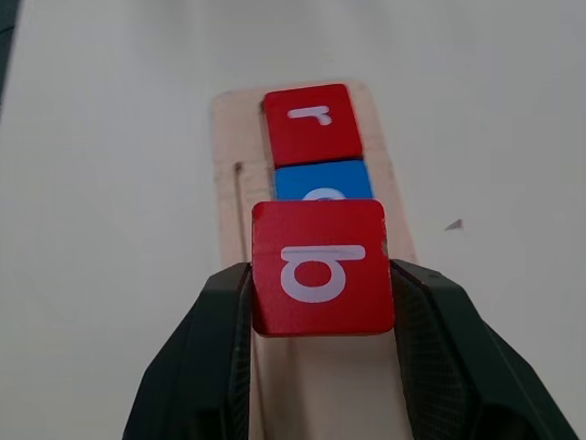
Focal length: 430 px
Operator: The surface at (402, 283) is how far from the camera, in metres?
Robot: 0.090 m
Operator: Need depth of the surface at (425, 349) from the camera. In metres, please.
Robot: 0.075 m
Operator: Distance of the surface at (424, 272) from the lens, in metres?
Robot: 0.092 m
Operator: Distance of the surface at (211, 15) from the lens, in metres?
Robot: 0.211 m
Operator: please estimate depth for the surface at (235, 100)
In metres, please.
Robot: 0.166 m
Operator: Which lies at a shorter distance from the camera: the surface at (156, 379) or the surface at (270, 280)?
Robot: the surface at (156, 379)
